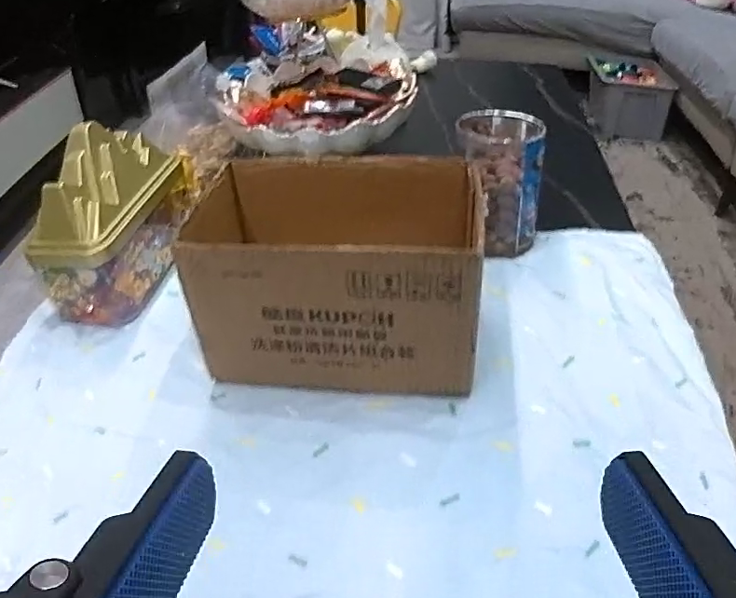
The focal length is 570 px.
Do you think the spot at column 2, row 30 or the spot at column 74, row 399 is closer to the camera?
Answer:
The spot at column 74, row 399.
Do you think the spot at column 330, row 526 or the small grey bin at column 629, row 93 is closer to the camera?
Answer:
The spot at column 330, row 526.
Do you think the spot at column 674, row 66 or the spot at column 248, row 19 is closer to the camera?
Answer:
The spot at column 674, row 66.
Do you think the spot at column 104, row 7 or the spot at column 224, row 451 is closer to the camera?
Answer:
The spot at column 224, row 451.
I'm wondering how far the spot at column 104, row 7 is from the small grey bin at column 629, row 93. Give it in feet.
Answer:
Around 5.9 feet.
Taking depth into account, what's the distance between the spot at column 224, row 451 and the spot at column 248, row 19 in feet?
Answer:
Around 9.0 feet.
